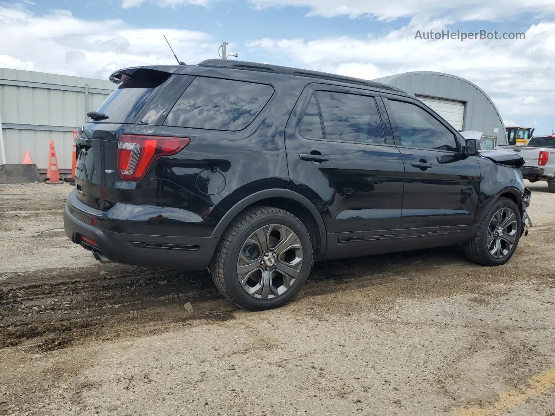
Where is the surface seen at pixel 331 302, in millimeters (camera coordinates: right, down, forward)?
(455, 788, 3953)

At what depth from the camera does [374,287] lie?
14.5 ft

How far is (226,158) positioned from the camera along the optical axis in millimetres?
3363

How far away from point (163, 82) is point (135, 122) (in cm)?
37

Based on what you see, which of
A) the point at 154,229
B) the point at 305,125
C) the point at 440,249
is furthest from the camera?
the point at 440,249

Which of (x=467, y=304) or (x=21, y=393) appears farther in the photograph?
(x=467, y=304)

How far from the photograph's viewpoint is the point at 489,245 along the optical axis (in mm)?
5195

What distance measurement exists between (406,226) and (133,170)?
8.36ft

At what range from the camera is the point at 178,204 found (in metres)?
3.25

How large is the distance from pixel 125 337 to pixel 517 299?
10.8 ft

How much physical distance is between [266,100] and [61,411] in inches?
98.5

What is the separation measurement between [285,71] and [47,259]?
3224 mm

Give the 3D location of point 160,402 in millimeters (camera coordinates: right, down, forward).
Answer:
(-591, 981, 2381)

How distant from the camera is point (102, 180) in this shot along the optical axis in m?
3.30

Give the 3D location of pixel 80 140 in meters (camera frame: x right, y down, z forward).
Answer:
(-1.53, -0.52, 3.68)

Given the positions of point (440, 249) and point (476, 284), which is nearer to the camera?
point (476, 284)

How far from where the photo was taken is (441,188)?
4.63 m

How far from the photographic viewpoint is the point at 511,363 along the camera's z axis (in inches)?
115

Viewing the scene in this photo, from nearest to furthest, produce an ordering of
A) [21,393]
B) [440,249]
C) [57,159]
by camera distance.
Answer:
[21,393] → [440,249] → [57,159]

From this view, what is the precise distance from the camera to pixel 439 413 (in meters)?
2.39

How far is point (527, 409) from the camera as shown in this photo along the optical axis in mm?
2447

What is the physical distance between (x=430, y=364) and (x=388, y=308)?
97cm
